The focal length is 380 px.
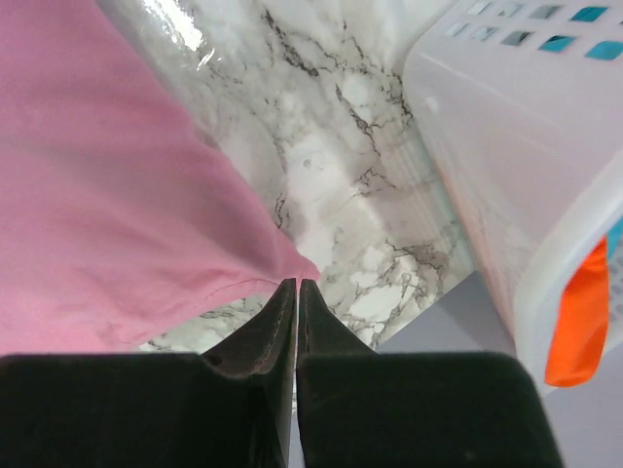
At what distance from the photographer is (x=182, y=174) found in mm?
136

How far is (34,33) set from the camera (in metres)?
0.10

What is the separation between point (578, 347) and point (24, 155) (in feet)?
1.06

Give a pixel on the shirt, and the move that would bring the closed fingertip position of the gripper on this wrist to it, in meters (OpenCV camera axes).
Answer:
[118, 195], offset (-0.061, -0.034, -0.018)

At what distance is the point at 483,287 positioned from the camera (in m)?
0.37

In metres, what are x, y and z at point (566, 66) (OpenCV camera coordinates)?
(0.057, -0.038, 0.086)

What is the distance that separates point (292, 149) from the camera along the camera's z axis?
0.16 metres

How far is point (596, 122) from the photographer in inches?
2.84

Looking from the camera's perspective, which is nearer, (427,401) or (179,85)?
(427,401)

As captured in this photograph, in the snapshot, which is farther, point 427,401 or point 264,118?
point 264,118

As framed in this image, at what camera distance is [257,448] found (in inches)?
2.42

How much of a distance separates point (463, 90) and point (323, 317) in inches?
3.09

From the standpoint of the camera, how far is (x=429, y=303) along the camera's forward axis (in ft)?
1.11

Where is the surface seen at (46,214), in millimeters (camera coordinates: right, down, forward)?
(-88, -7, 124)

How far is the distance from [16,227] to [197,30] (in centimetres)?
8.6

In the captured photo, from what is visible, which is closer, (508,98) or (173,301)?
(508,98)

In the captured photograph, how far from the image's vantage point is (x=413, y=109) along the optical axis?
0.17m

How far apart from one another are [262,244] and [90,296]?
7.1 centimetres
